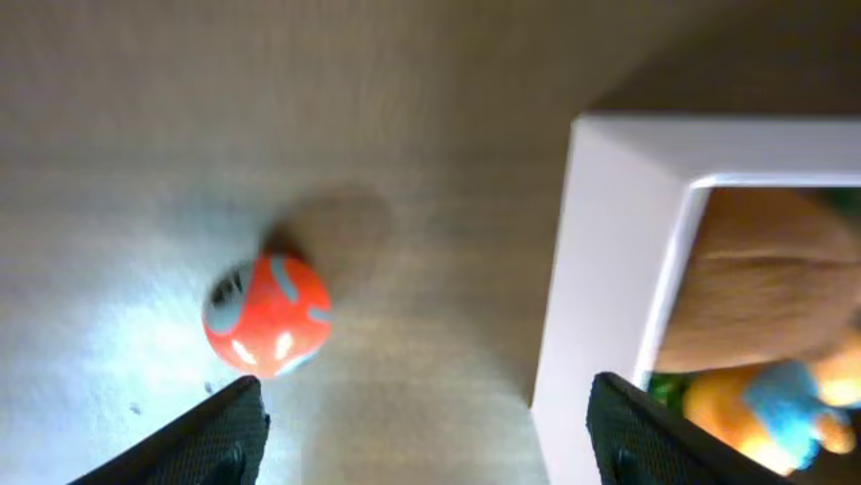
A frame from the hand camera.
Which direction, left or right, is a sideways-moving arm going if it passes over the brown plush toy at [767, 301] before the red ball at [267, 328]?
left

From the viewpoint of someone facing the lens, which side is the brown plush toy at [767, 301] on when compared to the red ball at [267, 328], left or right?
left

